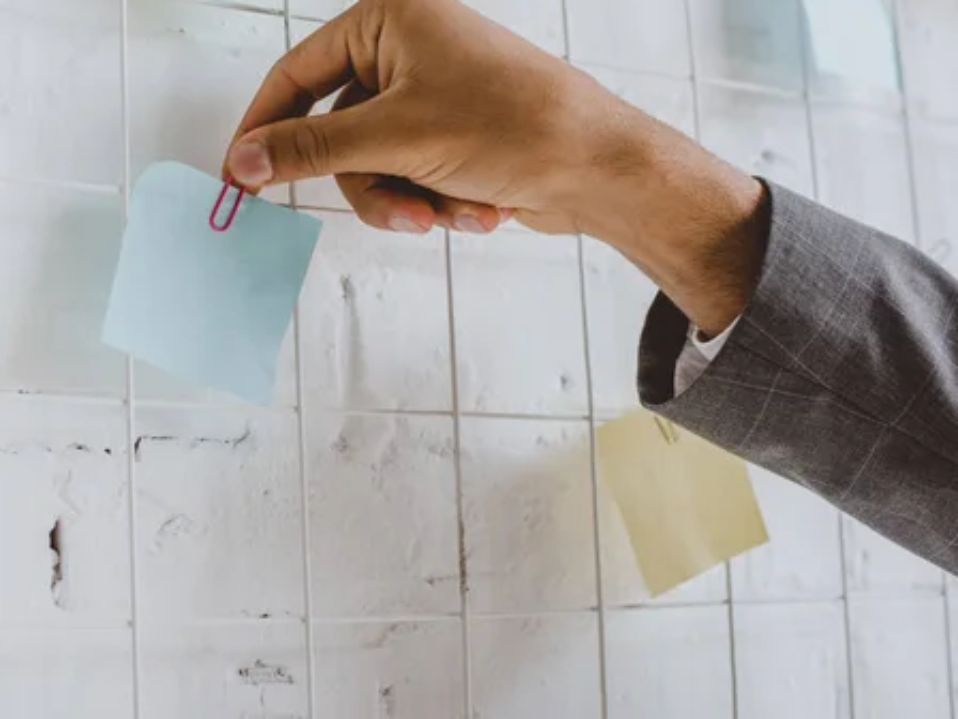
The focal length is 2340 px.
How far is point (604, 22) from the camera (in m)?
1.103
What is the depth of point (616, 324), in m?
1.077
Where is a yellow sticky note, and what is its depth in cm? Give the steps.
Position in the image: (676, 499)
Opposite edges: (616, 420), (725, 559)
Apparent size = √((725 - 616)² + (559 - 420)²) = 177 px
Physical size ≈ 7.9 cm
Distance from the camera = focal length · physical size / apparent size = 2340 · 7.9 / 177 = 104.4 cm
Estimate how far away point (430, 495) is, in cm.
100.5
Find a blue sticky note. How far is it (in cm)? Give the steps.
Position in the image: (208, 281)
Opposite edges: (178, 163), (238, 396)
Apparent size = √((238 - 178)² + (396 - 163)²) = 241 px
Physical size ≈ 9.6 cm
Distance from the camera = focal length · physical size / apparent size = 2340 · 9.6 / 241 = 93.2 cm
